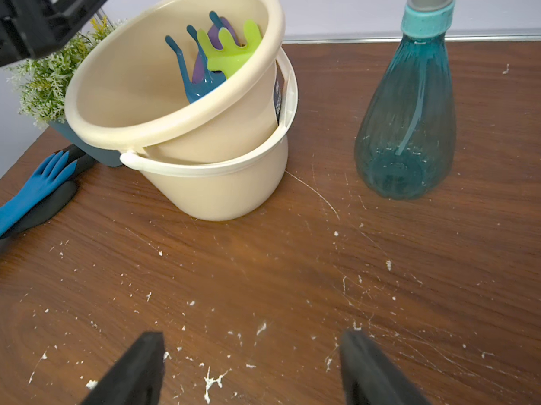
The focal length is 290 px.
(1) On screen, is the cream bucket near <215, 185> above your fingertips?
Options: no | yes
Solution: yes
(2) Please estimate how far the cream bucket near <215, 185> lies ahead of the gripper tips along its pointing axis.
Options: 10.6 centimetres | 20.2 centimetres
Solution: 20.2 centimetres
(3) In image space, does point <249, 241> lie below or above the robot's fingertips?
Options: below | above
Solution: above
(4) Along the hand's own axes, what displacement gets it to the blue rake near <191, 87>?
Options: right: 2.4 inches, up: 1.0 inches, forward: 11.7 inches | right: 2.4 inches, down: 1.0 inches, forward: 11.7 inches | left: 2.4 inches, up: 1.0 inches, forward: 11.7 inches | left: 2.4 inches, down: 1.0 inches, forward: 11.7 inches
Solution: left: 2.4 inches, up: 1.0 inches, forward: 11.7 inches
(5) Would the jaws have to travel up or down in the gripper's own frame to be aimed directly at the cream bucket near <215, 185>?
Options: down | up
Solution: down
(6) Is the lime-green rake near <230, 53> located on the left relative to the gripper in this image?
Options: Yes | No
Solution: Yes
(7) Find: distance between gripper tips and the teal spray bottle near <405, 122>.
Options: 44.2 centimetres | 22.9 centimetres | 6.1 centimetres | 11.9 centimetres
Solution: 22.9 centimetres
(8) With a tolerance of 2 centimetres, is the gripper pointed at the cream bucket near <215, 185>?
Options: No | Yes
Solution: No
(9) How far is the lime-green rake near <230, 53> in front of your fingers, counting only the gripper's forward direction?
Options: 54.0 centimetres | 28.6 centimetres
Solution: 28.6 centimetres
